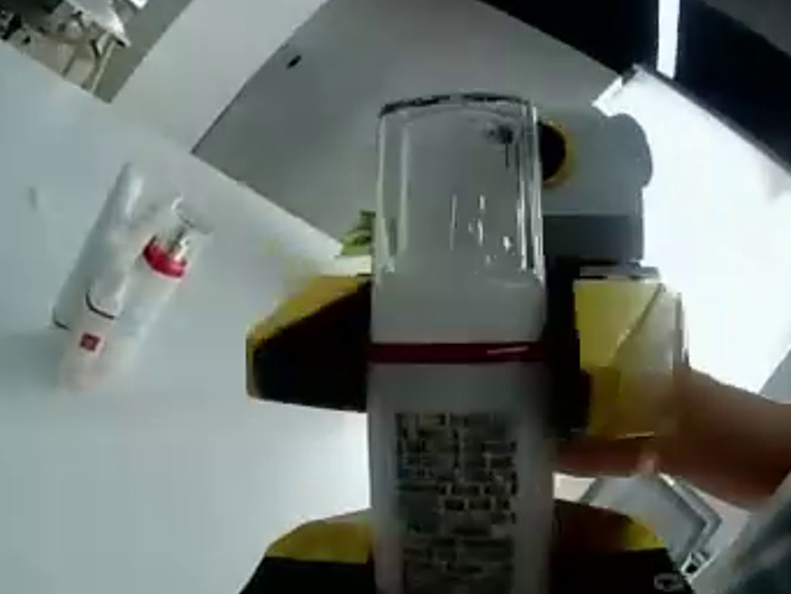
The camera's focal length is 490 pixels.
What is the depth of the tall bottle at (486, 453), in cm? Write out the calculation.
Physical span ≈ 2.8 cm
Edges: (370, 454), (551, 453)
Span in pixels = sqrt((551 - 370)^2 + (454 - 453)^2) = 181 px
Depth = focal length * physical span / span in pixels = 490 * 2.8 / 181 = 7.6 cm
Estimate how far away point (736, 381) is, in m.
2.245
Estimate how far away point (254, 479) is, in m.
0.410
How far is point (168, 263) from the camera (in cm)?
34.3
